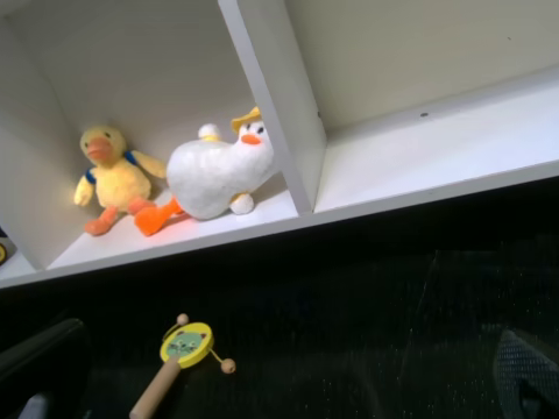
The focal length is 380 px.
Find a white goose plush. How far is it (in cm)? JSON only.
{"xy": [218, 170], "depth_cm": 34.3}
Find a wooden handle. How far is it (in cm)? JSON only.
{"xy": [158, 388], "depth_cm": 31.4}
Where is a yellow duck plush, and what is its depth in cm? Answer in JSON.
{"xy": [119, 180], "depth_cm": 46.0}
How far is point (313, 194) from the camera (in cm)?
33.1
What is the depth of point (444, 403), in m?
0.24
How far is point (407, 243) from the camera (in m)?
0.38
